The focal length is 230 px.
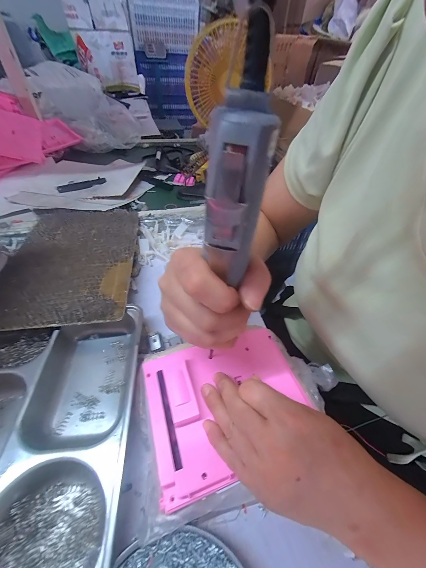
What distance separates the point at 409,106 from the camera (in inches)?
6.87

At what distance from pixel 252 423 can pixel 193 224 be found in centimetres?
42.3

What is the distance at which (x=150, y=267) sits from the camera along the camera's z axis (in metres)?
0.43

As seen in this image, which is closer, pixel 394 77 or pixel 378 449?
pixel 394 77

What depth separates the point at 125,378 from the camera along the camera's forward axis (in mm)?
291

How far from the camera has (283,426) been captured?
165 mm

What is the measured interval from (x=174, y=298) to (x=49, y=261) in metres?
0.32

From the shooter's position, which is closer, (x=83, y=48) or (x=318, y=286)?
(x=318, y=286)

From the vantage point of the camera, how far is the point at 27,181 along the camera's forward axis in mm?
628

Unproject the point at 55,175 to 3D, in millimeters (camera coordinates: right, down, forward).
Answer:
(-452, -311, 657)

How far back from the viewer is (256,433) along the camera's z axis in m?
0.17

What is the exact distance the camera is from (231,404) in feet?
0.66

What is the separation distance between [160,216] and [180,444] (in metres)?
0.45

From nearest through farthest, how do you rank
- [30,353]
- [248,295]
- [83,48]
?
[248,295] → [30,353] → [83,48]

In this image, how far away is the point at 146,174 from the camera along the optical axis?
27.04 inches

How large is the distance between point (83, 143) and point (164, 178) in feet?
1.15

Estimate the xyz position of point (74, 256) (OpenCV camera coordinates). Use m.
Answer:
(-0.236, -0.046, 0.391)

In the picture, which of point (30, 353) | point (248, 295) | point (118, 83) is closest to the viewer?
point (248, 295)

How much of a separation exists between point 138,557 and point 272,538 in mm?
119

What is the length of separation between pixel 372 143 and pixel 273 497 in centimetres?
28.8

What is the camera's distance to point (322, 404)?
25.5cm

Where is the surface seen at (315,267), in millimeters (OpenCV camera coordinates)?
(114, -18, 255)

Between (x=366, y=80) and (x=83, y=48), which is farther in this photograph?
(x=83, y=48)
